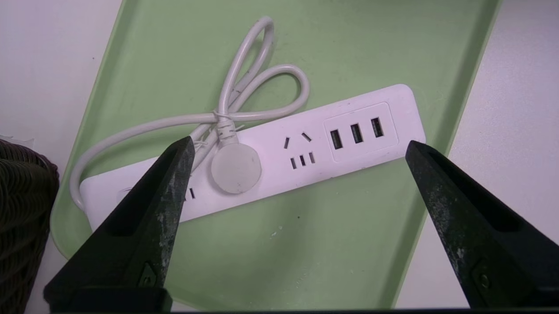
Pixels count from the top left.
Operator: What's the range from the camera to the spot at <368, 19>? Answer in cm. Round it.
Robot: 22 cm
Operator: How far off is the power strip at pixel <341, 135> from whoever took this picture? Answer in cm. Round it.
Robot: 19 cm
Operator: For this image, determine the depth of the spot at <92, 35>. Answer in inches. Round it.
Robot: 9 in
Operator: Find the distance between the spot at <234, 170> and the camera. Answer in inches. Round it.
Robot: 7 in
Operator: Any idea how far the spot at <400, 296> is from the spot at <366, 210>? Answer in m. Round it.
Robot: 0.07 m
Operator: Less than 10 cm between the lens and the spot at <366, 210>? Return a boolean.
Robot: False
